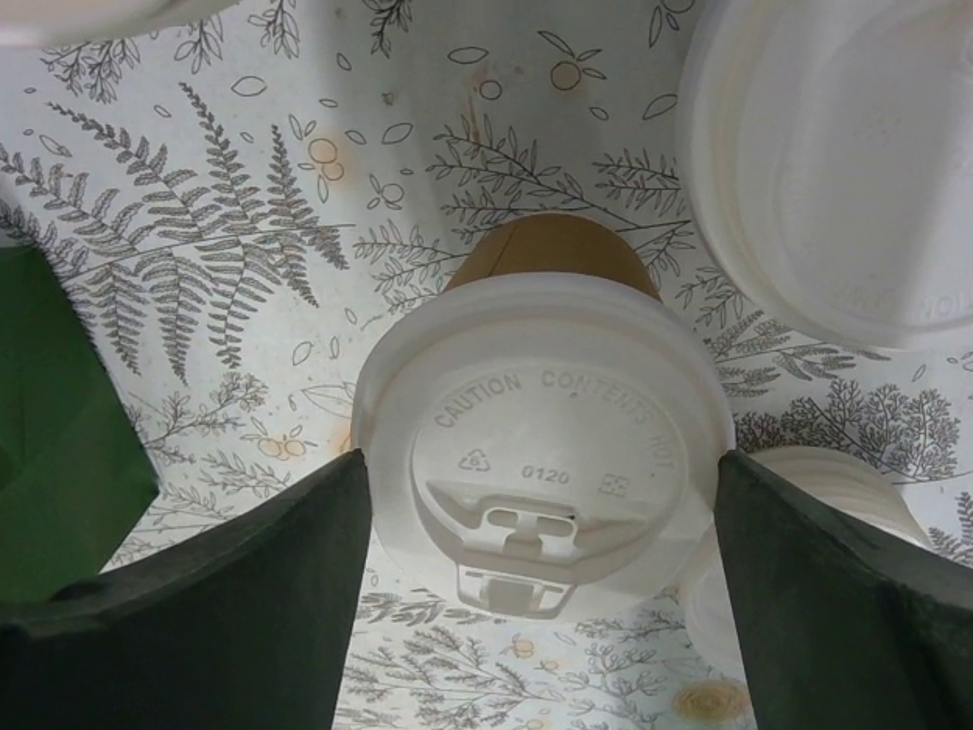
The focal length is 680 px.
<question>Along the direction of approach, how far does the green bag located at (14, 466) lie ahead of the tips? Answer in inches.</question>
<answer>About 1.3 inches along the axis.</answer>
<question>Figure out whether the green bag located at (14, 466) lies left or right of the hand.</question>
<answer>Left!</answer>
